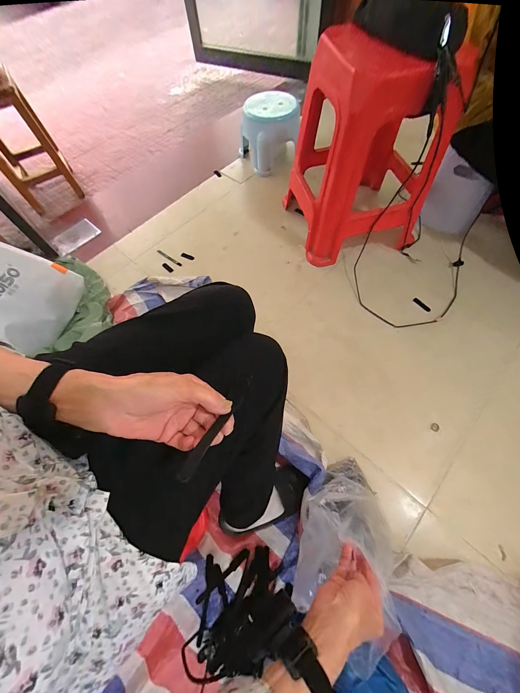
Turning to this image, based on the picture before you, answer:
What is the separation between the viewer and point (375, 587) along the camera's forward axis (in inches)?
15.05

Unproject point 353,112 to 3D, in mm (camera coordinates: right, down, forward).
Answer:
(232, -579, 647)

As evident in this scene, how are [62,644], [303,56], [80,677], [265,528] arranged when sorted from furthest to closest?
1. [303,56]
2. [265,528]
3. [80,677]
4. [62,644]

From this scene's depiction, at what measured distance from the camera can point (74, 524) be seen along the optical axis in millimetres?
229

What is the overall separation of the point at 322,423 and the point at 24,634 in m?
0.657

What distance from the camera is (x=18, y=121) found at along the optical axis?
36.65 inches

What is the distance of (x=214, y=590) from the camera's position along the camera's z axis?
561 millimetres

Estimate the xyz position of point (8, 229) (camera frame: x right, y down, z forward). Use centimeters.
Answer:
(-99.5, -46.4, 103.5)

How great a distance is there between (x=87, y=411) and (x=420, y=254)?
1082 millimetres

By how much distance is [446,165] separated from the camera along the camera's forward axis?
85.9 cm

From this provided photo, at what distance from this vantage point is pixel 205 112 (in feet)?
4.441

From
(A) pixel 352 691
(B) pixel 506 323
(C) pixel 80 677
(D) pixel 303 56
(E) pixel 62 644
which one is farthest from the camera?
(D) pixel 303 56

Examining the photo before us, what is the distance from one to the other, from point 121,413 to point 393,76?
870mm

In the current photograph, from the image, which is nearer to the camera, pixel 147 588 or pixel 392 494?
pixel 147 588

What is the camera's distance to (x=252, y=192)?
1.170 meters

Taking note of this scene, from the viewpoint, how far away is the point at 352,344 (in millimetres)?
780

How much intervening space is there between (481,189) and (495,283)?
1.097ft

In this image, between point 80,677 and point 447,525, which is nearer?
point 80,677

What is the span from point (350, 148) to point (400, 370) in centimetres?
59.9

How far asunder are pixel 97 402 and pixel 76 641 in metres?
0.211

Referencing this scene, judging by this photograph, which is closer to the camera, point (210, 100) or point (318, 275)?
point (318, 275)

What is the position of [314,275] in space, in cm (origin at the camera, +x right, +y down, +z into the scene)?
(19.2, -25.0, 92.4)

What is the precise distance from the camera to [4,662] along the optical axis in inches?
6.03
